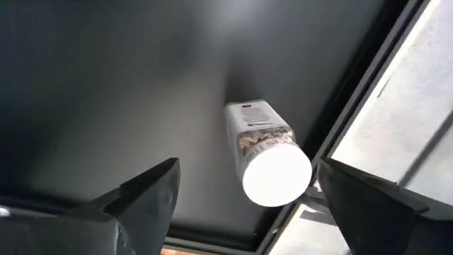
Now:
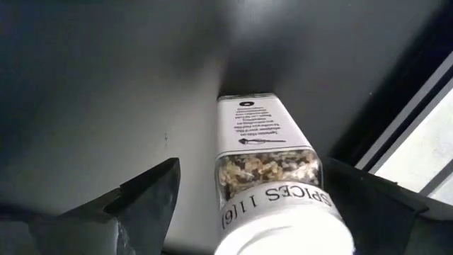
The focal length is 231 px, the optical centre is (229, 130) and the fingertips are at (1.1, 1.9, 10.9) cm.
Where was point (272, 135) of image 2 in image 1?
[266, 121]
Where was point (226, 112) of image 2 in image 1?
[234, 111]
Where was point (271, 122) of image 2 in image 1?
[264, 115]
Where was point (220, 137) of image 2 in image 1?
[232, 123]
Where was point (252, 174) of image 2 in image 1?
[257, 140]
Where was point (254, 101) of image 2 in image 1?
[251, 104]
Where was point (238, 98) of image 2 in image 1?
[240, 103]
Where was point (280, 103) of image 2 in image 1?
[267, 104]
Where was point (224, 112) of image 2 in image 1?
[233, 112]
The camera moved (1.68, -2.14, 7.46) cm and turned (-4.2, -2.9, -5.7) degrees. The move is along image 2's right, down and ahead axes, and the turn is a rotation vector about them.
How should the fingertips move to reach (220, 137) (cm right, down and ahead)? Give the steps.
Match in image 1: (232, 123)
Lens distortion: small
With the camera's turn undone = (232, 123) rotated by (4.2, 2.9, 5.7) degrees = (245, 107)
Parallax in y = 107 - 137 = -30 px
Pixels from centre = 107 - 130 = -23 px
Depth = (focal length × move down - pixels from centre × move ahead) / parallax = (231 × (-2.14) - (-23) × 7.46) / (-30) = (-494.34 - (-171.58)) / (-30) = -322.76 / (-30) = 10.8 cm
Right of the camera = (x - centre x) × depth / focal length = (220 - 229) × 10.8 / 231 = -0.4 cm
Down from the camera = (y - centre y) × depth / focal length = (137 - 130) × 10.8 / 231 = 0.3 cm
Offset = (right, down, depth) - fingertips = (-0.4, 0.3, 10.8) - (1.1, 1.9, 10.9) = (-1.5, -1.6, -0.1) cm
Between the fingers? maybe
